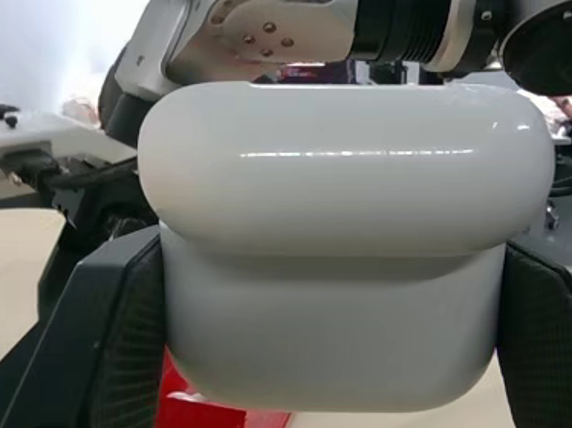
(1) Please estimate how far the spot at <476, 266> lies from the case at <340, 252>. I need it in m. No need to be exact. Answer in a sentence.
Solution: A straight line from the spot at <476, 266> to the case at <340, 252> would be 0.02 m long.
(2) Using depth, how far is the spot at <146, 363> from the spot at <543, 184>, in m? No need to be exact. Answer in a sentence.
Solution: The vector from the spot at <146, 363> to the spot at <543, 184> has a length of 0.06 m.
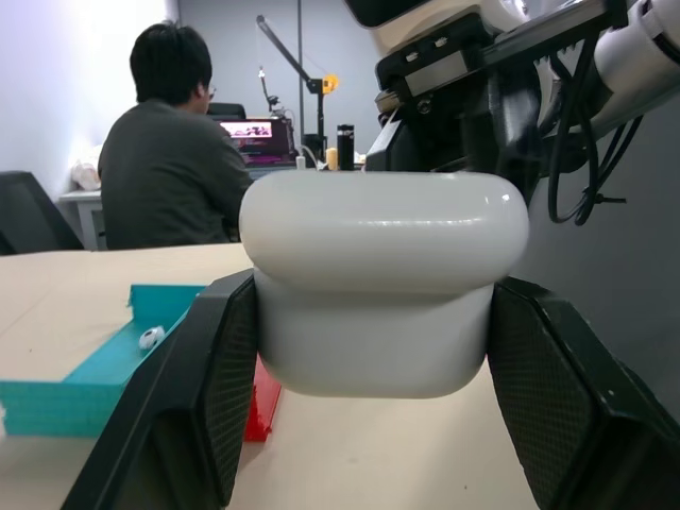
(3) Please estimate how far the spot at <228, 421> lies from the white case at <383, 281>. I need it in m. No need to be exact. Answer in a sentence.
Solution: A straight line from the spot at <228, 421> to the white case at <383, 281> would be 0.04 m long.
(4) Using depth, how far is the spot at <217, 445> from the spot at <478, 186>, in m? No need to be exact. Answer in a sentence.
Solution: The vector from the spot at <217, 445> to the spot at <478, 186> has a length of 0.06 m.
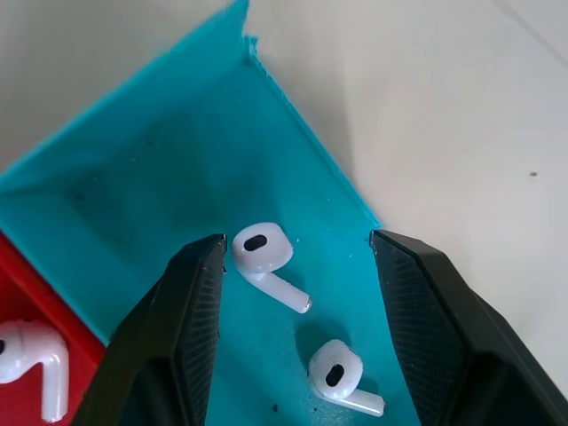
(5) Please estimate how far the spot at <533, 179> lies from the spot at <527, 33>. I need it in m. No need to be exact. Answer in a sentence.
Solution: A straight line from the spot at <533, 179> to the spot at <527, 33> would be 0.06 m long.
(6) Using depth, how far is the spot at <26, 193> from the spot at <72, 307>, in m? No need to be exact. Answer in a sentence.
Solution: The vector from the spot at <26, 193> to the spot at <72, 307> has a length of 0.04 m.
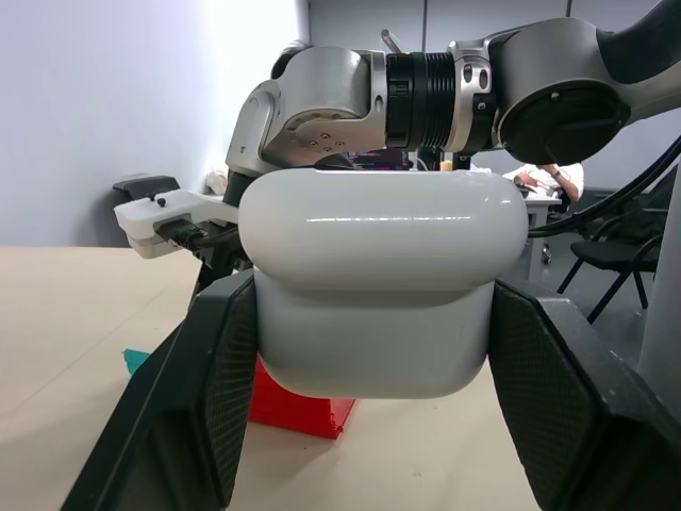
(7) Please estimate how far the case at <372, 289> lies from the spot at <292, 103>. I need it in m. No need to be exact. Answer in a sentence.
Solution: A straight line from the case at <372, 289> to the spot at <292, 103> would be 0.21 m long.
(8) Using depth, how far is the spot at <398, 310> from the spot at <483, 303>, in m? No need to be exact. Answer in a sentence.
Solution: The vector from the spot at <398, 310> to the spot at <483, 303> has a length of 0.02 m.
